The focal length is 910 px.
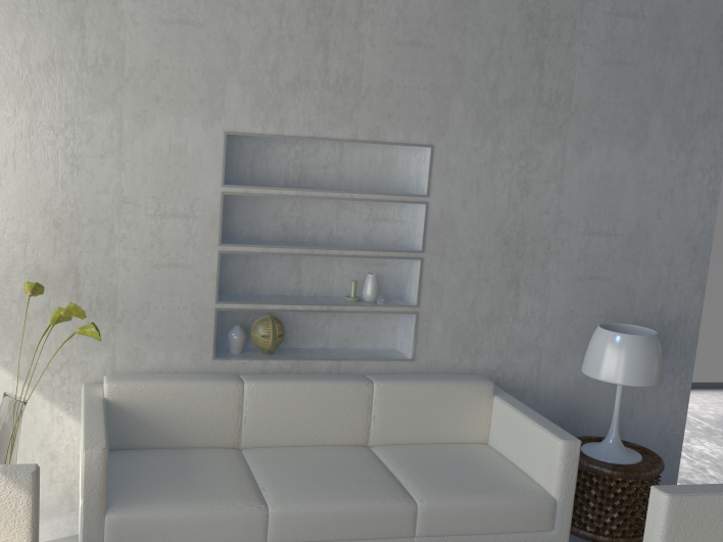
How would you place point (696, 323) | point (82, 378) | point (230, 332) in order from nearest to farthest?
point (82, 378), point (230, 332), point (696, 323)

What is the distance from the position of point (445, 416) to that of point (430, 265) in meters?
0.68

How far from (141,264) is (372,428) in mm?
1217

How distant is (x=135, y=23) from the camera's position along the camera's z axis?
11.8ft

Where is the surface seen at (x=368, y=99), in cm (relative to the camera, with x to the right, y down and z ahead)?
(3, -74, 393)

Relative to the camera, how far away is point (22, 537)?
2.77m

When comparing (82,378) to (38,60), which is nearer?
(38,60)

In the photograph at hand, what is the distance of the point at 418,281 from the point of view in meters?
4.15

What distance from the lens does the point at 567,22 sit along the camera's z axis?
4.15 m

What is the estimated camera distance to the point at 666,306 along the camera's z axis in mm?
4549

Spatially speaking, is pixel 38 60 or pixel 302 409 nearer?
pixel 38 60

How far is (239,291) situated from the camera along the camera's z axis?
4117 mm

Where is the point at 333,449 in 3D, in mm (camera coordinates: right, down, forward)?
(-120, 757, 3824)

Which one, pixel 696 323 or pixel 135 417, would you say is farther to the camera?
pixel 696 323

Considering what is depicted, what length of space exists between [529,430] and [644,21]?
76.7 inches

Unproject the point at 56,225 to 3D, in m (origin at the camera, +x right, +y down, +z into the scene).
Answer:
(-1.24, -0.19, 3.63)

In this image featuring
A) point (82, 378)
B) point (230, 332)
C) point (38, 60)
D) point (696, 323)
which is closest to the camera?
point (38, 60)

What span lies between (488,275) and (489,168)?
19.2 inches

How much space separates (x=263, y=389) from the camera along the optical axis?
12.3 ft

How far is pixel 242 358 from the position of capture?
395 centimetres

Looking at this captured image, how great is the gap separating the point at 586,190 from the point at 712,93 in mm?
770

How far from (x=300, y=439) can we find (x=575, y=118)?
192 centimetres

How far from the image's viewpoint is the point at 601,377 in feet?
13.2
